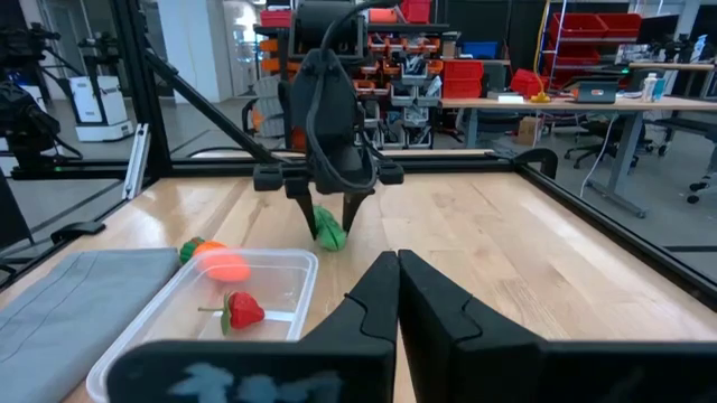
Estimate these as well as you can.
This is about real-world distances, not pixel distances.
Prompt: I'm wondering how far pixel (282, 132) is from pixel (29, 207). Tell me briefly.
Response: Going straight from pixel (29, 207) to pixel (282, 132) covers 1.75 m.

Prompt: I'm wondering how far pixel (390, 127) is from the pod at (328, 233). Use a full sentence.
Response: Going straight from the pod at (328, 233) to pixel (390, 127) covers 1.72 m.

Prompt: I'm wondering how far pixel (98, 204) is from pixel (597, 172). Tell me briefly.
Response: Going straight from pixel (597, 172) to pixel (98, 204) covers 3.63 m.

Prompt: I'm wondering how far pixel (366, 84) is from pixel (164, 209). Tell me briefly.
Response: Going straight from pixel (164, 209) to pixel (366, 84) covers 1.63 m.

